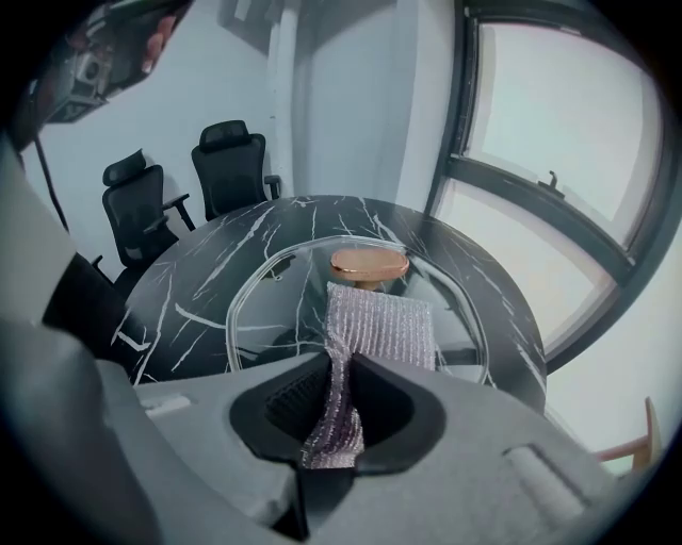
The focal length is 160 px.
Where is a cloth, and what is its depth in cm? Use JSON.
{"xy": [378, 325], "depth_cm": 11.6}
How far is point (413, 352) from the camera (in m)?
0.108
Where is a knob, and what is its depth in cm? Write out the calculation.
Pixel: (367, 263)
Edge pixels: (331, 268), (407, 268)
Span in pixels = 407 - 331 = 76 px
Real span: about 6.8 cm
Depth = focal length * real span / span in pixels = 160 * 6.8 / 76 = 14.3 cm
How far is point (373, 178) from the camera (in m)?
0.587
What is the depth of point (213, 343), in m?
0.137
